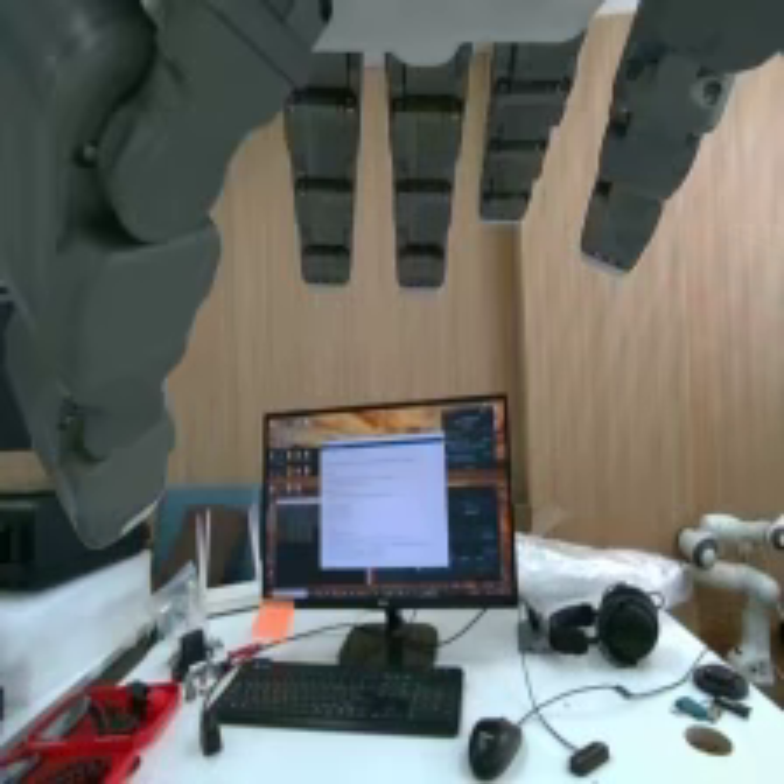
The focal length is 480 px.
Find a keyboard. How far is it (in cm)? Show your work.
Location: (428, 705)
Edge pixels: (222, 694), (460, 704)
Apparent size = sqrt((460 - 222)**2 + (704 - 694)**2) = 238 px
Physical size ~ 42.5 cm
Distance = focal length * physical size / apparent size = 480 * 42.5 / 238 = 85.7 cm
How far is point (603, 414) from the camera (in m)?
2.426
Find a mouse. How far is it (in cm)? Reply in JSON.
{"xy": [495, 743], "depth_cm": 66.6}
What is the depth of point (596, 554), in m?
1.054
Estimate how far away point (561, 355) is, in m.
2.443
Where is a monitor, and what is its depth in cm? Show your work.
Location: (407, 505)
Edge pixels: (263, 528), (510, 508)
Apparent size = sqrt((510 - 263)**2 + (528 - 508)**2) = 248 px
Physical size ~ 52.5 cm
Distance = focal length * physical size / apparent size = 480 * 52.5 / 248 = 101.6 cm
